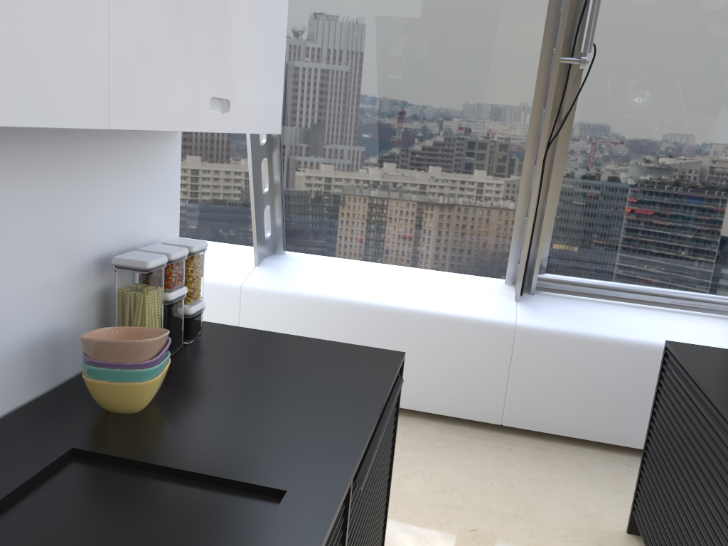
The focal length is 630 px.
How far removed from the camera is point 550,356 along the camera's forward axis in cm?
331

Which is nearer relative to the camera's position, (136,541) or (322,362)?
(136,541)

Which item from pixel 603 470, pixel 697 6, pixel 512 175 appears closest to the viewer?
pixel 697 6

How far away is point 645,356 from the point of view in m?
3.21

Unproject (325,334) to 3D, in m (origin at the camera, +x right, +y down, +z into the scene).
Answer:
(-0.21, 0.35, 3.54)

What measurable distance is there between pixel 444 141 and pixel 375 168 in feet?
1.41

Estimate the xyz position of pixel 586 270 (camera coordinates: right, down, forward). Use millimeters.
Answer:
(1288, -14, 3644)

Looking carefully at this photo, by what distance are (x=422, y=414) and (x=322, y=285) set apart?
0.94m

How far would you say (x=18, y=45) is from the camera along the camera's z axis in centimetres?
89

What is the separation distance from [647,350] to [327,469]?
2.40m

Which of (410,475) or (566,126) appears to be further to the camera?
(566,126)

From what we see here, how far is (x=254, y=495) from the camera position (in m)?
1.25

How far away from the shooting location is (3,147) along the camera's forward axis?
4.40 ft

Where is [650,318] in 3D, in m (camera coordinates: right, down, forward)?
(1.54, 0.25, 3.38)

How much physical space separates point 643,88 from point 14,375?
2988 millimetres

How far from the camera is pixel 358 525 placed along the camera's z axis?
61.6 inches

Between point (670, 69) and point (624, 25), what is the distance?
310 mm

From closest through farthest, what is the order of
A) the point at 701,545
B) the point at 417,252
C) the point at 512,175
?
the point at 701,545 → the point at 512,175 → the point at 417,252

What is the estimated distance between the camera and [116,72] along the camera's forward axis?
113 centimetres

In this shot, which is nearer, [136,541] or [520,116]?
[136,541]

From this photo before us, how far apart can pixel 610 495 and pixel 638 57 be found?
210cm

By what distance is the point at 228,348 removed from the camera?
1.98m

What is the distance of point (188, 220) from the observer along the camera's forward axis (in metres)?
4.10
